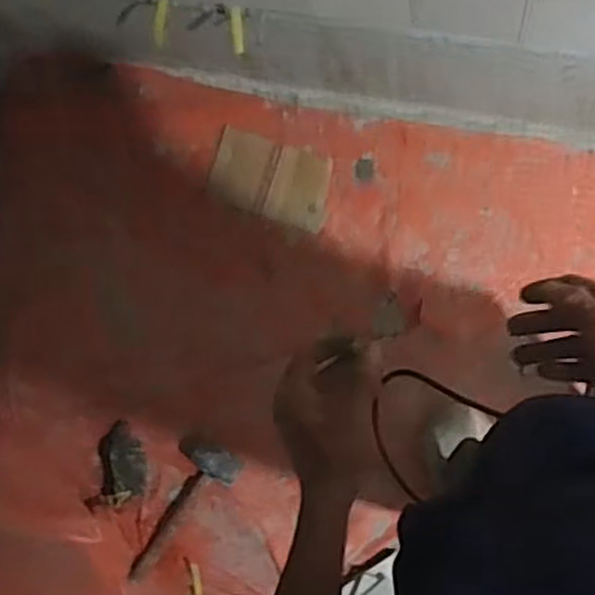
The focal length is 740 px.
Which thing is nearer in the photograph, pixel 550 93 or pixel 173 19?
pixel 550 93

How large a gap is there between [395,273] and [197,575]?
0.726 meters

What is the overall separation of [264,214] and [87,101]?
423 mm

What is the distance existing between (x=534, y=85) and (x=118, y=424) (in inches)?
39.01

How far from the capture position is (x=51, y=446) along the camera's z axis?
4.854 ft

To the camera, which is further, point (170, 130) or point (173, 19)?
point (170, 130)

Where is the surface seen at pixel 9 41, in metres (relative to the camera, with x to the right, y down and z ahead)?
(-0.557, -0.493, 1.624)

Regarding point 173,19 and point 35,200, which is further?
point 35,200

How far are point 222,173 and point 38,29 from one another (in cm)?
44.0

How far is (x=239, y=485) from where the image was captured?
1.491 metres

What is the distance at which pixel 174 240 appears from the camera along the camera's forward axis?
152.8 cm

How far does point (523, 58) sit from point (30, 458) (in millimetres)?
1141

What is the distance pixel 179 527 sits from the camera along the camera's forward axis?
1497 millimetres

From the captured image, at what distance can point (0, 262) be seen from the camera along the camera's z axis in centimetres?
161.3

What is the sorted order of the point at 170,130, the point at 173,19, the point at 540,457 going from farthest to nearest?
the point at 170,130 > the point at 173,19 > the point at 540,457

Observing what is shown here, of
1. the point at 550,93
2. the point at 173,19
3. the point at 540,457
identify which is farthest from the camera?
the point at 173,19

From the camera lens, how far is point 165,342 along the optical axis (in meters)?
1.499

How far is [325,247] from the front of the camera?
58.98 inches

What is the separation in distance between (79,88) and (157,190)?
25.8 centimetres

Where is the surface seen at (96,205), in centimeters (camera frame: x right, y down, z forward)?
(-39.4, -17.4, 158.1)

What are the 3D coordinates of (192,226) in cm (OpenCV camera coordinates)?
(-19.9, -13.2, 152.7)

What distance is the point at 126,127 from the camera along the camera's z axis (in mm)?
1580

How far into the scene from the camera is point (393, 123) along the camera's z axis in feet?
4.972
